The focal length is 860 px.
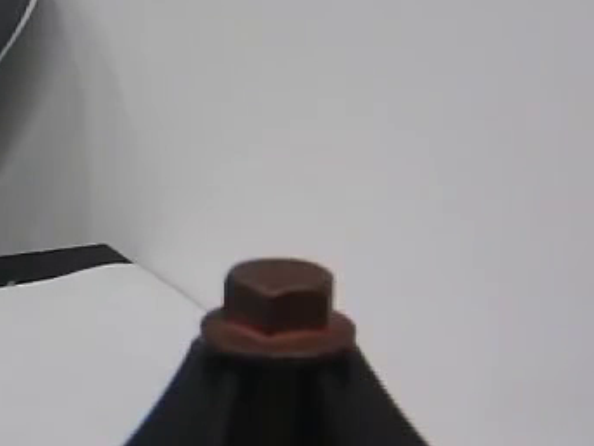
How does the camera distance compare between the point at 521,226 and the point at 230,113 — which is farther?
the point at 230,113

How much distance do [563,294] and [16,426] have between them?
39.3 centimetres

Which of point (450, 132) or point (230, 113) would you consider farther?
point (230, 113)

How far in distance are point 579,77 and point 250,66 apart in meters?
0.277

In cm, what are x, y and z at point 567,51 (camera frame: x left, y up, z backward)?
(-19.5, 12.5, -62.5)

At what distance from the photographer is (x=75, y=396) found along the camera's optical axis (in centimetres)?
57.1

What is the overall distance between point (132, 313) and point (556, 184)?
1.163ft

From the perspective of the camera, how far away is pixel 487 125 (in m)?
0.660

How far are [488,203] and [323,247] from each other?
148 mm

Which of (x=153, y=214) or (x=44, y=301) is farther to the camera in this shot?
(x=153, y=214)

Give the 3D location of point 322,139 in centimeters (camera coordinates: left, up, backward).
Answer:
(-2.1, 7.1, -72.8)

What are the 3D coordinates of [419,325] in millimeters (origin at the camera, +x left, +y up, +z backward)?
(-99, -83, -704)

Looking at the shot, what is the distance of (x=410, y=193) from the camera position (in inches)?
27.42

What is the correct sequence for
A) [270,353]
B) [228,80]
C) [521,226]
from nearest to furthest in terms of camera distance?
[270,353] < [521,226] < [228,80]

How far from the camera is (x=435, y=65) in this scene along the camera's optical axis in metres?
0.674

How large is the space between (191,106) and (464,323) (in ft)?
1.018

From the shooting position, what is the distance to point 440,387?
70.0cm

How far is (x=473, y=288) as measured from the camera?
0.680m

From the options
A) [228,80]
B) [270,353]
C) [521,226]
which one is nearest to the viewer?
[270,353]

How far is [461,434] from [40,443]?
33.8cm

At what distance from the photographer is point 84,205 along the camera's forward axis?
84.9cm

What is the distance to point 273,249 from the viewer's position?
2.497 feet

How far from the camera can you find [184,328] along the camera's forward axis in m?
0.736
